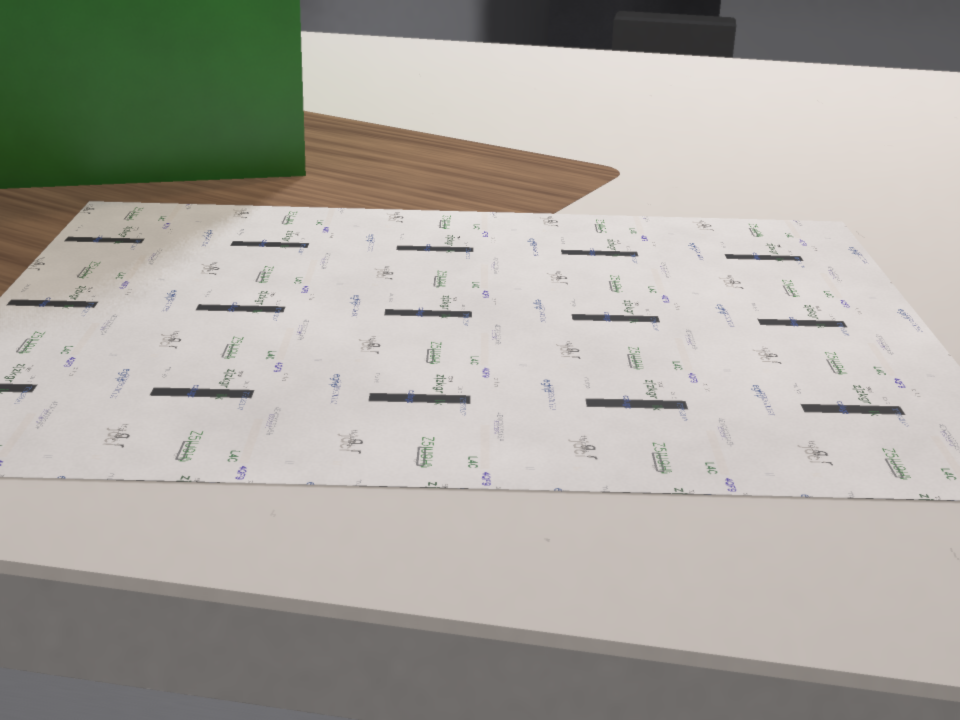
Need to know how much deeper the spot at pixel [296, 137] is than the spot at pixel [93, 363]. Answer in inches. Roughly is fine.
roughly 6 inches

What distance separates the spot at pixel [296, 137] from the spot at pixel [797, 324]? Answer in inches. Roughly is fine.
roughly 9 inches

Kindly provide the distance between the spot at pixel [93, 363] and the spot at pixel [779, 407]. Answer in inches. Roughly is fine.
roughly 8 inches

